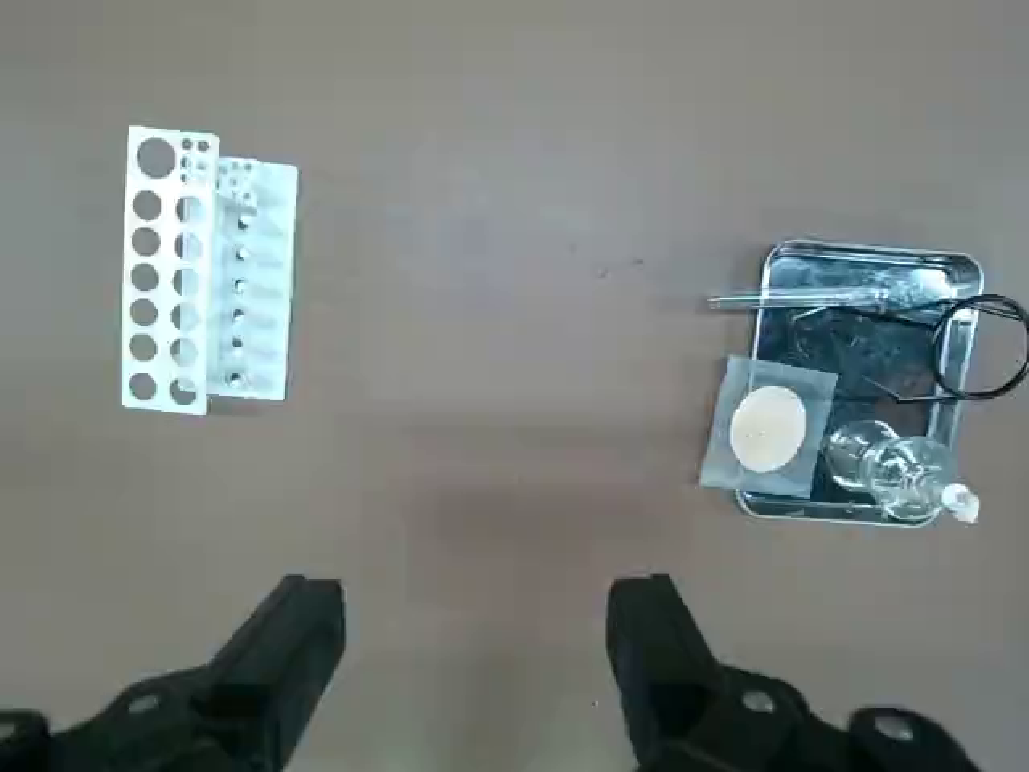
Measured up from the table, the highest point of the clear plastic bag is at 0.027 meters.
